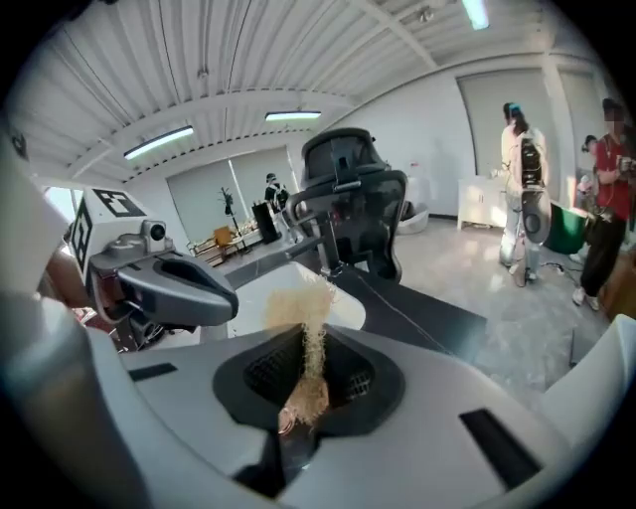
Question: Identify the one closer to the camera: pixel x=308, y=333 or pixel x=249, y=137.
Answer: Pixel x=308, y=333

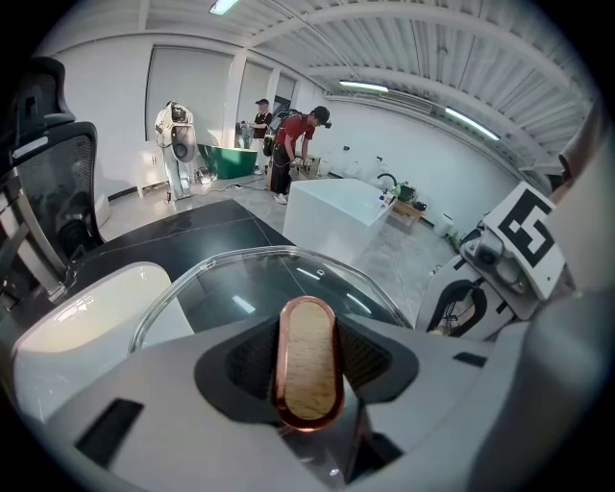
Question: Identify the one closer to the camera: pixel x=255, y=290 or pixel x=325, y=245.
Answer: Pixel x=255, y=290

